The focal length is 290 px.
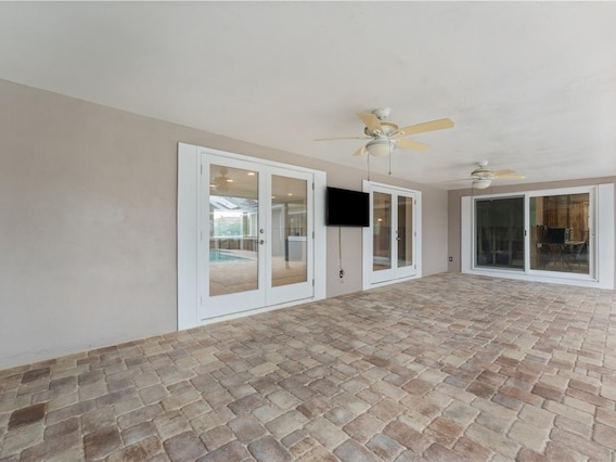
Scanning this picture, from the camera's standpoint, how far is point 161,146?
10.7 ft

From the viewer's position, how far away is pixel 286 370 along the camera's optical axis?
2476mm

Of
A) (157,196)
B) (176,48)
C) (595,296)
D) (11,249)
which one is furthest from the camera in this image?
(595,296)

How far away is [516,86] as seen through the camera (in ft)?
7.94

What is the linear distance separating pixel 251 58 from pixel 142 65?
85 cm

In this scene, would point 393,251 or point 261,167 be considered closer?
point 261,167

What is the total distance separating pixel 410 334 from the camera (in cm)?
330

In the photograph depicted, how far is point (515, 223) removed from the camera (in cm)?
727

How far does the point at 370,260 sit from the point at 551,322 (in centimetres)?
289

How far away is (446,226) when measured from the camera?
27.0 ft

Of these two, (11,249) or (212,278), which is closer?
(11,249)

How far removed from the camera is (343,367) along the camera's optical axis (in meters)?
2.53

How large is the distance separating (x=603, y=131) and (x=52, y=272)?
20.2ft

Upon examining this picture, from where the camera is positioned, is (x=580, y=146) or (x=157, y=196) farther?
(x=580, y=146)

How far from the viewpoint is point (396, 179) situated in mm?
6547

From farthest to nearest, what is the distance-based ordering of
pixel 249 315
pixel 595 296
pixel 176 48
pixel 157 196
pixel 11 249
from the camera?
pixel 595 296 → pixel 249 315 → pixel 157 196 → pixel 11 249 → pixel 176 48

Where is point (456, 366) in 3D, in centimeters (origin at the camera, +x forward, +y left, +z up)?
(255, -131, -120)

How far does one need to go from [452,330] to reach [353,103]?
9.25 ft

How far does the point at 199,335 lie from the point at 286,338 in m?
1.01

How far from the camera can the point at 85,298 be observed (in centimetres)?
280

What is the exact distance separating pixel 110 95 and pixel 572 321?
5.95 meters

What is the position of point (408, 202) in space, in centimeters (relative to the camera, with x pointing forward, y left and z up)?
(703, -245, 70)

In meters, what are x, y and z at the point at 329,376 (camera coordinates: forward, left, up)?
(2.36, -0.17, -1.20)
